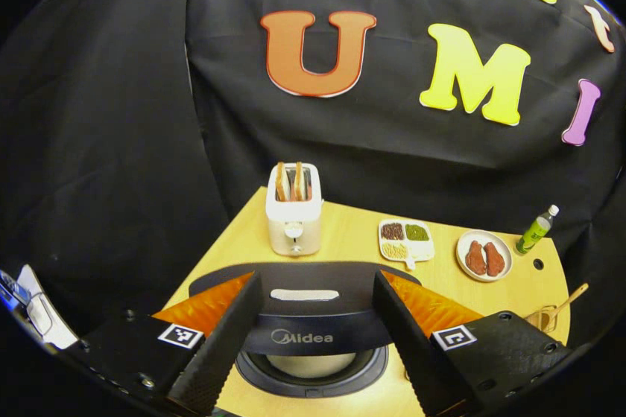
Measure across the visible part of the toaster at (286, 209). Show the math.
Real size ≈ 11.1 cm
Edges: (265, 209), (321, 209)
Apparent size = 321 - 265 = 56 px
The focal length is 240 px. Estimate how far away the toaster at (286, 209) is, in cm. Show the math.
Distance = focal length × real size / apparent size = 240 × 11.1 / 56 = 47.6 cm
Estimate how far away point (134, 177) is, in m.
0.548
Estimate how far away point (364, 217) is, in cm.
65.0
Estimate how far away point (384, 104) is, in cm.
62.2
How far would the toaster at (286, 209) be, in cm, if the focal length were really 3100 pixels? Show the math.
Distance = focal length × real size / apparent size = 3100 × 11.1 / 56 = 614.5 cm
